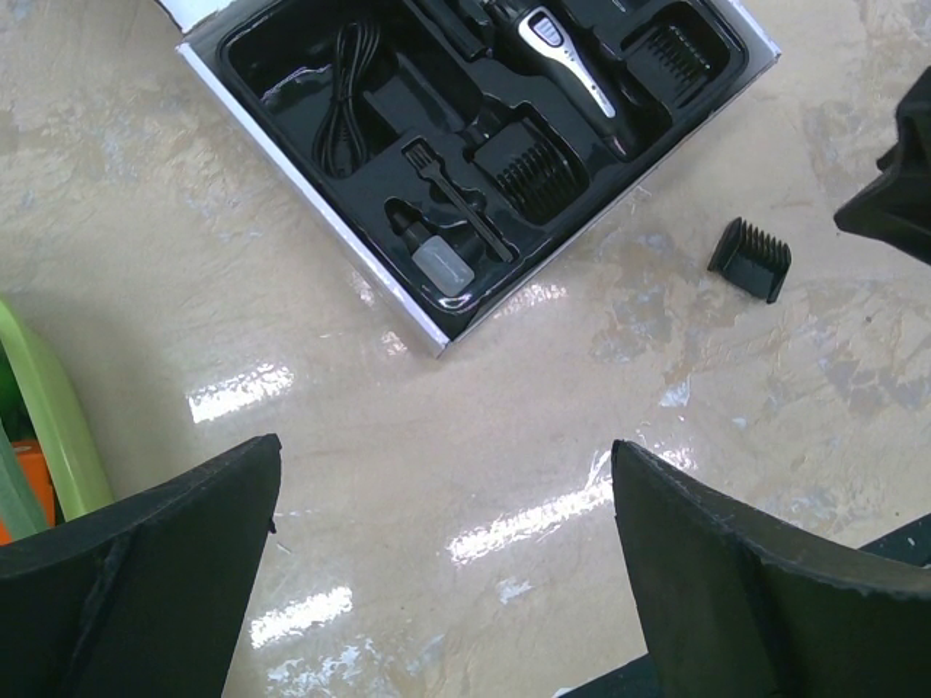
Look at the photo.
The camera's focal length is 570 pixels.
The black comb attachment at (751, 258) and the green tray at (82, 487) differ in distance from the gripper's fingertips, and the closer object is the green tray.
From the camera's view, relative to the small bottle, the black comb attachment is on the right.
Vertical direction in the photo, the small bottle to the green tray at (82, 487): down.
